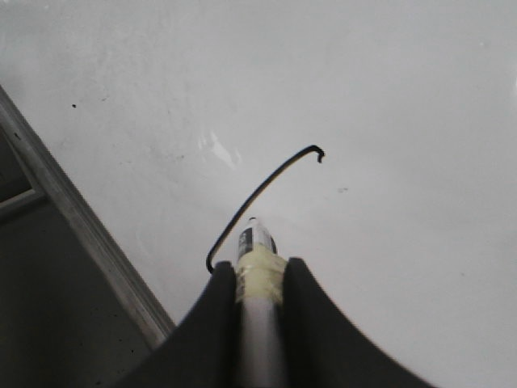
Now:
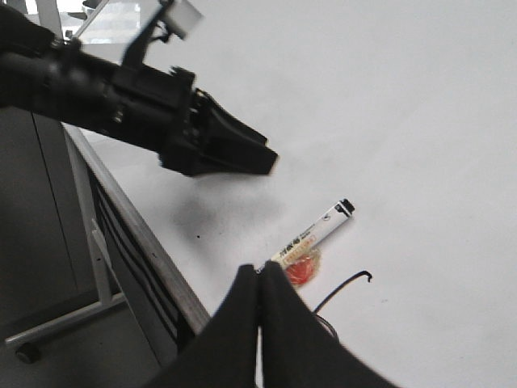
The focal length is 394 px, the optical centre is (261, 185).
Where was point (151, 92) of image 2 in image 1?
moved
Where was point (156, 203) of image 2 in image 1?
[14, 59]
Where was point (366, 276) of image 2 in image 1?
[315, 154]
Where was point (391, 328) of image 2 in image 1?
[347, 227]
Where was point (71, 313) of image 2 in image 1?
out of view
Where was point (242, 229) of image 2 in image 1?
[134, 91]
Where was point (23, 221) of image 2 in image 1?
out of view
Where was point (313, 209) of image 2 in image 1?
[235, 53]
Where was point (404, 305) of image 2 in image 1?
[368, 192]
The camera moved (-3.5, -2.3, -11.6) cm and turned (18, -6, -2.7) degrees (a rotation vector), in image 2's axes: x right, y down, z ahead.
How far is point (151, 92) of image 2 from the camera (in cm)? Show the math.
Match in image 1: it moved, so can't triangulate
Depth ≈ 29.3 cm
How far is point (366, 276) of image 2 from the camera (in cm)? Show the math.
Match in image 1: (315, 154)
Lens distortion: small
Without the rotation = (315, 154) rotated by (-18, 6, 2.7) degrees = (359, 284)
Parallax in y = 284 - 276 = 8 px, too small to triangulate
Depth ≈ 30.7 cm
